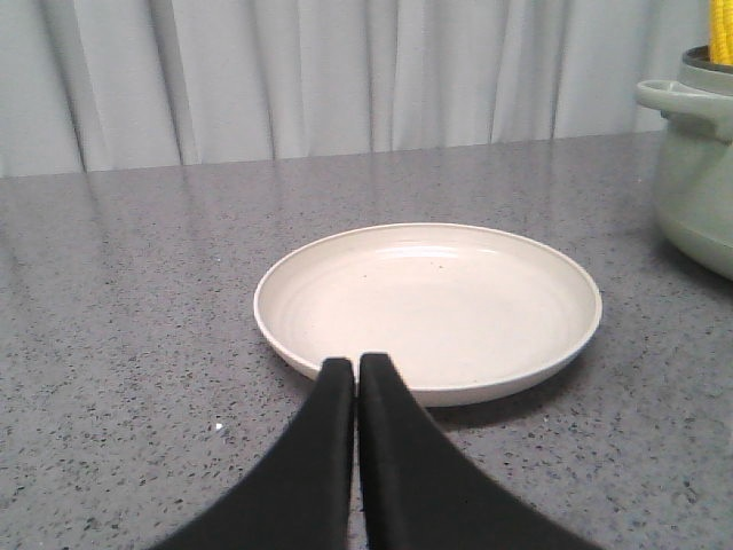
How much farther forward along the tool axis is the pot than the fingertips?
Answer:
Still 0.24 m.
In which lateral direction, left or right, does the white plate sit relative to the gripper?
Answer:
Right, as far as I can tell.
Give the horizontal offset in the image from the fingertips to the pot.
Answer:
Around 0.21 m right.
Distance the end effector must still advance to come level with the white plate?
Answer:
The white plate is 0.21 m ahead.
